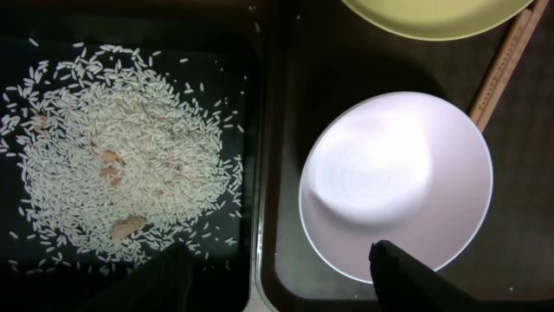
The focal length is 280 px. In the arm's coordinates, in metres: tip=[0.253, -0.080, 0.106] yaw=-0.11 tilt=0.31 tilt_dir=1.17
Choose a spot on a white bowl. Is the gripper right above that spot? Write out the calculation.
White bowl: pixel (398, 181)
Where the gripper would land: (264, 180)
Error right in the image: about 0.102 m
Error up in the image: about -0.003 m
Image right, in the arm's axes = (cos(yaw), sin(yaw)) = (cos(-0.11), sin(-0.11)) = (0.994, -0.110)
Image up, in the arm's axes = (-sin(yaw), cos(yaw)) = (0.110, 0.994)
Move = error right * image right + error up * image up = 0.102 * (0.994, -0.110) + (-0.003) * (0.110, 0.994) = (0.101, -0.014) m
Goal = tip + move = (0.253, -0.080) + (0.101, -0.014) = (0.354, -0.094) m
Distance to move = sqrt(0.101^2 + (-0.014)^2) = 0.102 m
Lined up (within 0.02 m)? 0.102 >= 0.02, so no
